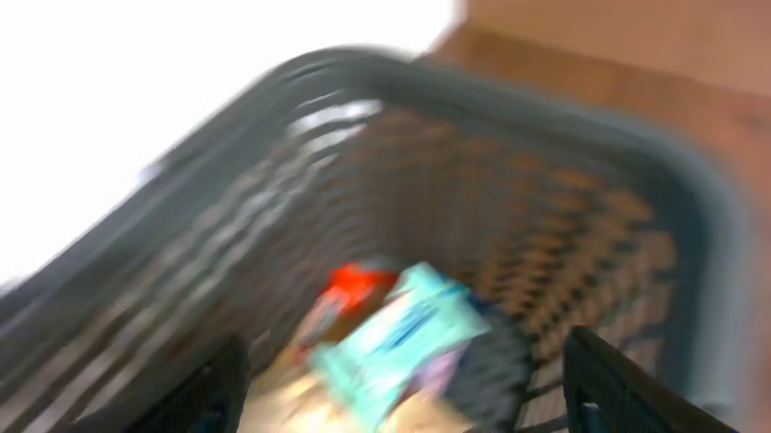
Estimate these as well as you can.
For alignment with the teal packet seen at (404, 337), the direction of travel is right.
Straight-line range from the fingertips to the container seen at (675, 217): 20.4cm.
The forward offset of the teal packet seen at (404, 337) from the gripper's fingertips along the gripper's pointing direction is 18.9cm.
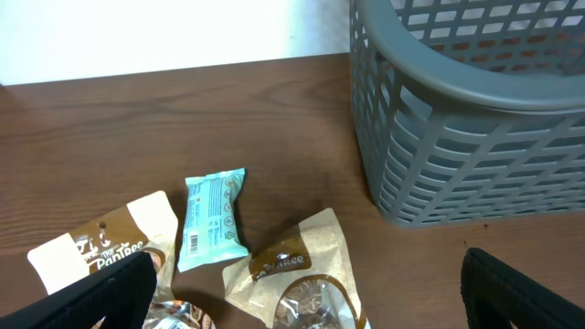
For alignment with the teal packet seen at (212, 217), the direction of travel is left.
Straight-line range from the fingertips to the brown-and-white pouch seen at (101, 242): 34.0cm.
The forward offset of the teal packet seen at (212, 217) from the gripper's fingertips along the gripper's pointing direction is 23.1cm.
